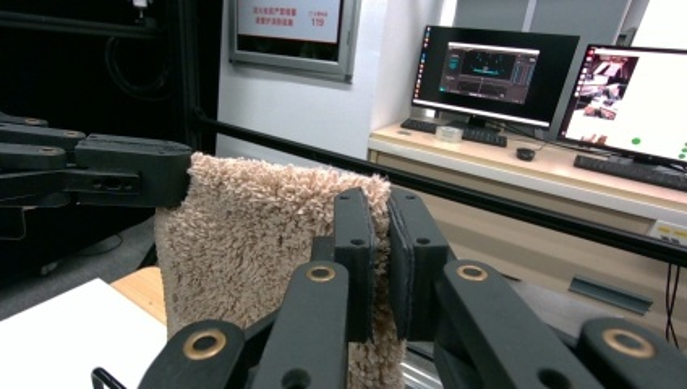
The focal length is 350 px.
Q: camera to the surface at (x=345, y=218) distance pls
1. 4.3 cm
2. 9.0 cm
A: 2.
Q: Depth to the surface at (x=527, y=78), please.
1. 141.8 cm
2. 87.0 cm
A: 1.
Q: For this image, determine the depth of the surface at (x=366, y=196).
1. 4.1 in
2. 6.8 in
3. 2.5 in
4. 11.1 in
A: 1.
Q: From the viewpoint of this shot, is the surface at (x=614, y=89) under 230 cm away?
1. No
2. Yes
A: 2.
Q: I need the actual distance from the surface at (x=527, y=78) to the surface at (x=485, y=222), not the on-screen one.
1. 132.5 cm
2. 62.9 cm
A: 2.
